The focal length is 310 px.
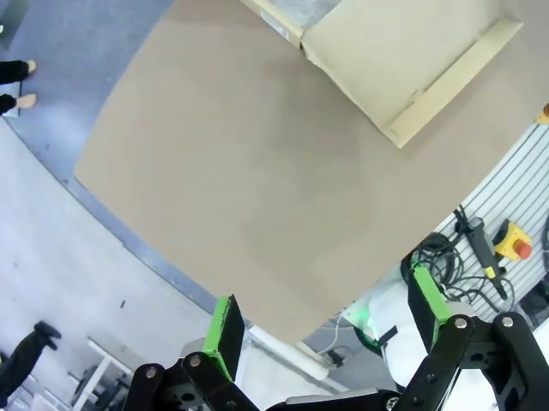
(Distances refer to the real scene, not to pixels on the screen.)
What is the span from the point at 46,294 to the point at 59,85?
162.3 cm

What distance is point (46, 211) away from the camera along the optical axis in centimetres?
165.5

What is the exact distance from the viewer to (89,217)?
163.4 centimetres

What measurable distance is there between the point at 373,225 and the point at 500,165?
1.226 ft

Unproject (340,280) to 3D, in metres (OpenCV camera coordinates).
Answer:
(0.118, 0.132, 0.573)

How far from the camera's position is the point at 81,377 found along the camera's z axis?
91.60 inches

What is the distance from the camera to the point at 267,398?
5.058 feet

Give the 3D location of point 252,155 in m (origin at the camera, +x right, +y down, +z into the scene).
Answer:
(-0.041, -0.090, 0.500)

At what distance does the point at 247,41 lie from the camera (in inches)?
17.05

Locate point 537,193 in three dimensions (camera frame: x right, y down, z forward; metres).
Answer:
(0.653, -0.045, 0.590)

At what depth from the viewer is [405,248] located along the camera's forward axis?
53.7 cm

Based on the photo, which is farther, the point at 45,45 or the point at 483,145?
the point at 45,45

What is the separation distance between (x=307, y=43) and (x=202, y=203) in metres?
0.327

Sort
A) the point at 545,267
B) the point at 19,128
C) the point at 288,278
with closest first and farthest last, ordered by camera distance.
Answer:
1. the point at 288,278
2. the point at 545,267
3. the point at 19,128

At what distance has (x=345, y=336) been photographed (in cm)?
173.0

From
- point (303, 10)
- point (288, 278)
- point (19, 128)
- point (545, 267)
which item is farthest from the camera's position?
point (19, 128)

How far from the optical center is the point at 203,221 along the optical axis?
0.553m

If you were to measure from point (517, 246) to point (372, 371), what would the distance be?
159.4 cm

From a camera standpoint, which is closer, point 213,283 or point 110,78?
point 213,283

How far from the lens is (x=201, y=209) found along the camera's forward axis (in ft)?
1.785

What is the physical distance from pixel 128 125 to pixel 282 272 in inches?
15.46

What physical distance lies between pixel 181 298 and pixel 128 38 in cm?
148.0

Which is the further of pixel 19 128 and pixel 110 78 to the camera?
pixel 19 128
